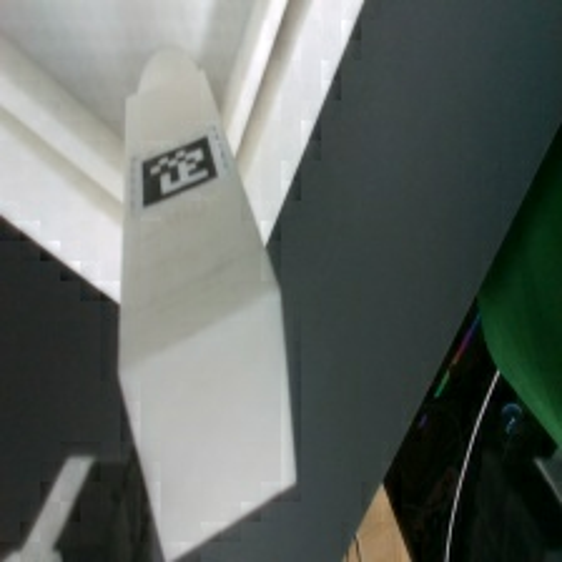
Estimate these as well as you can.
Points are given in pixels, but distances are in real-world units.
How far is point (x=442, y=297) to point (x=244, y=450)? 9.0 inches
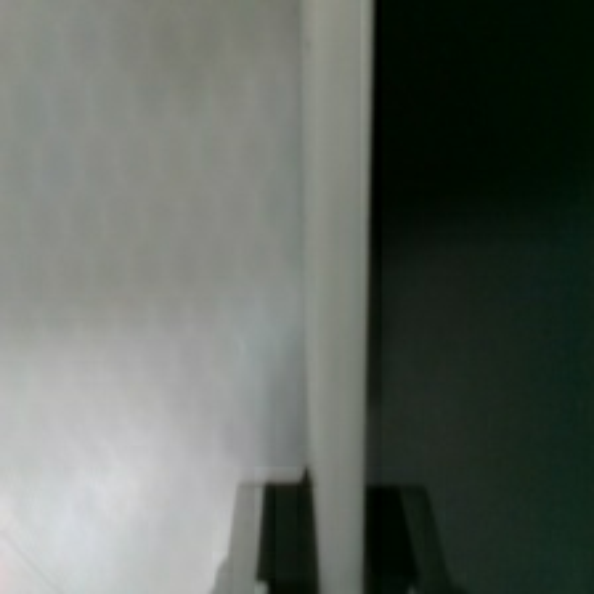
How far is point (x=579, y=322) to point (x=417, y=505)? 2.3 inches
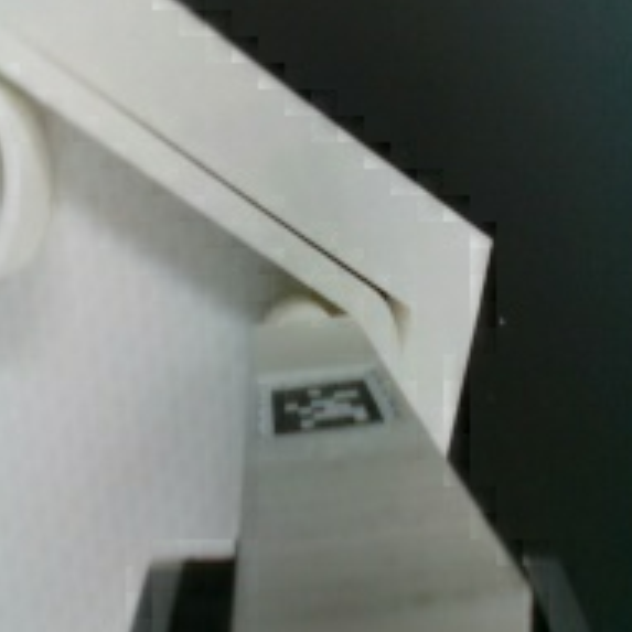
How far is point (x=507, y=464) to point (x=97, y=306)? 6.0 inches
